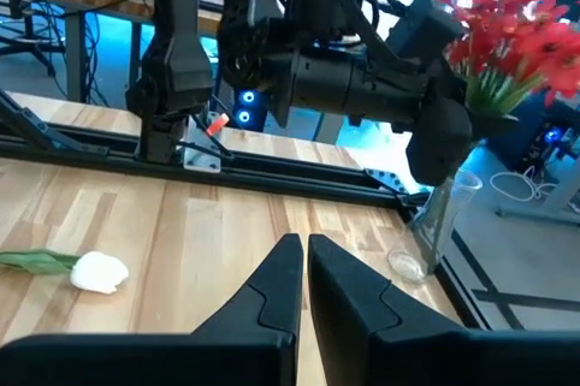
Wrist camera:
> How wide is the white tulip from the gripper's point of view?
44 millimetres
